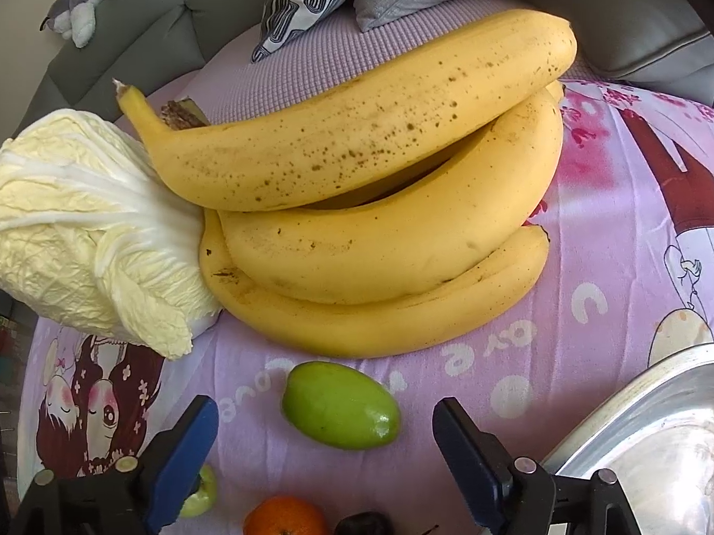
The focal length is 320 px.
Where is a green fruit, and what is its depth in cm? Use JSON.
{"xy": [341, 408], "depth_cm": 12.6}
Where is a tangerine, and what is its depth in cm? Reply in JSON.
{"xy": [286, 532], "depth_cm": 11.4}
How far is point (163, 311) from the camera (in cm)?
11.0
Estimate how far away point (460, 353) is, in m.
0.138
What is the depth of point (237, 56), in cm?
39.9
